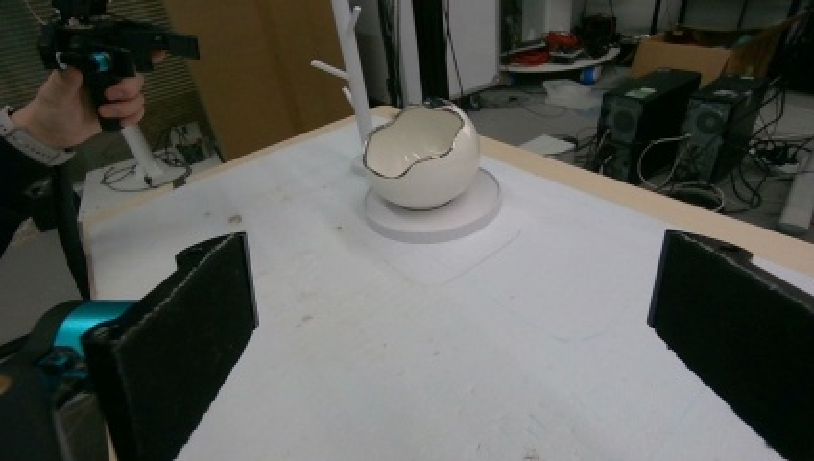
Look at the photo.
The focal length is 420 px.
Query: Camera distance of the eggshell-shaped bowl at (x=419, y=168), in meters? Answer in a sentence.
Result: Relative to the camera, the eggshell-shaped bowl at (x=419, y=168) sits at a depth of 0.418 m.
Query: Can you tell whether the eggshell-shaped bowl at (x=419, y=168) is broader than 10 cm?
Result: Yes.
